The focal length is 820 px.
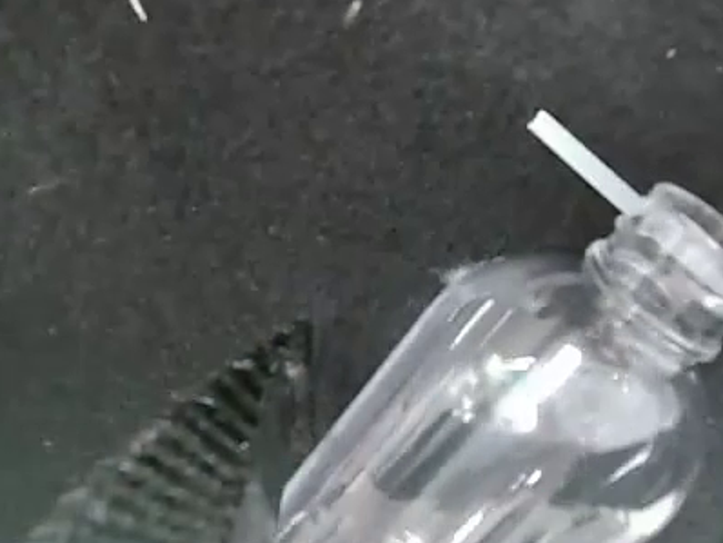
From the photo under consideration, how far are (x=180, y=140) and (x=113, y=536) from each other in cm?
5.6

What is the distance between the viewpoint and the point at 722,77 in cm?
11.1

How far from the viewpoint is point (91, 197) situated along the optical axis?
0.125m

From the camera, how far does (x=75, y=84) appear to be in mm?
116

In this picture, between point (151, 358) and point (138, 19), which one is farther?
point (151, 358)

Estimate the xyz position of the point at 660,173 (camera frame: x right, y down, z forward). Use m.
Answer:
(0.043, -0.014, 0.119)

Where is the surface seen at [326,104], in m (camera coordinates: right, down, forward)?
(-0.005, -0.024, 0.116)

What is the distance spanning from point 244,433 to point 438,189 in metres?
0.045

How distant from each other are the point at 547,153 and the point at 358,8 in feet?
0.111

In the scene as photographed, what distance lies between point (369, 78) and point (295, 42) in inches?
0.44

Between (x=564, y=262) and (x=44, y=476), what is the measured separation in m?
0.103

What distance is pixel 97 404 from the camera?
5.78 inches

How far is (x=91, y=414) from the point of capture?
0.486ft

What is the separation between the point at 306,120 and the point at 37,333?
0.197ft

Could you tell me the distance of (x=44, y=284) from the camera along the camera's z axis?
0.440ft

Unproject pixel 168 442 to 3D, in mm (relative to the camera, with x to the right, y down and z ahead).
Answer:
(-24, 21, 103)

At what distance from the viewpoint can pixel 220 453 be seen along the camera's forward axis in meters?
0.103

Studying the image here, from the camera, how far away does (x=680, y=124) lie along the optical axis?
114 millimetres

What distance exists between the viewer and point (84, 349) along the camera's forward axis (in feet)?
0.461
